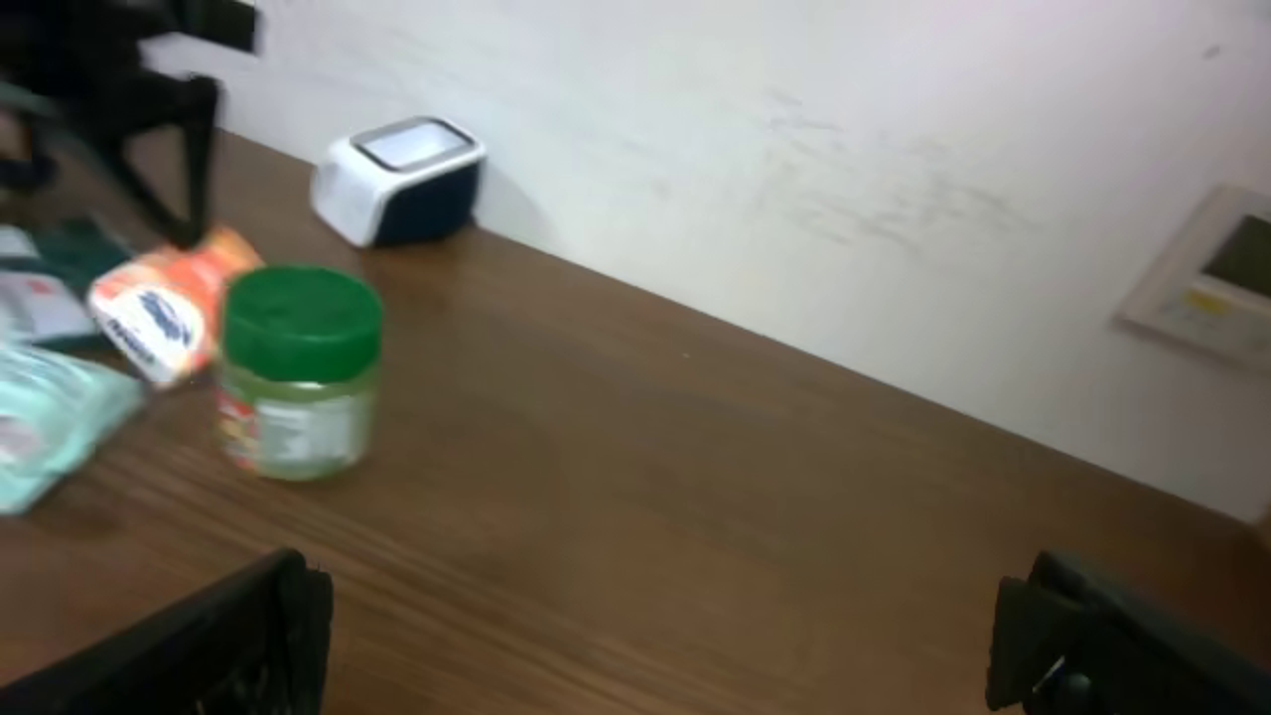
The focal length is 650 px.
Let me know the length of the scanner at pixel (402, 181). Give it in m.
0.150 meters end to end.
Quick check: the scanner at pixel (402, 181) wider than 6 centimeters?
Yep
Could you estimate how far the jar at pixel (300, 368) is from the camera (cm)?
Estimated at 26.9 centimeters.
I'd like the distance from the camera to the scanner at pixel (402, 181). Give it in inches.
20.0 inches from the camera.
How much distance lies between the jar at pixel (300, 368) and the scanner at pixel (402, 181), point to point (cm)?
Just about 28.1 centimeters.
